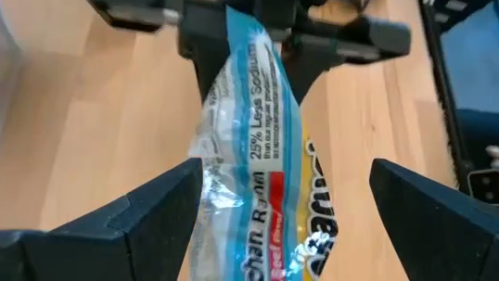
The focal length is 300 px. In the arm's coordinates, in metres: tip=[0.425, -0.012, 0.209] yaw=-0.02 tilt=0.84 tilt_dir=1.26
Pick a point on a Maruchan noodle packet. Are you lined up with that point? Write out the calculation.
Maruchan noodle packet: at (266, 231)
Going straight down, the gripper lands at: (280, 172)
Error right in the image ≈ -0.004 m
Error up in the image ≈ -0.021 m
Image right, in the arm's axes = (cos(yaw), sin(yaw)) = (cos(-0.02), sin(-0.02)) = (1.000, -0.020)
Image up, in the arm's axes = (-sin(yaw), cos(yaw)) = (0.020, 1.000)
Move = error right * image right + error up * image up = -0.004 * (1.000, -0.020) + (-0.021) * (0.020, 1.000) = (-0.004, -0.021) m
New position = tip + move = (0.425, -0.012) + (-0.004, -0.021) = (0.421, -0.033) m
Length of the move = sqrt((-0.004)^2 + (-0.021)^2) = 0.021 m
Lined up (within 0.02 m)? 0.021 >= 0.02, so no
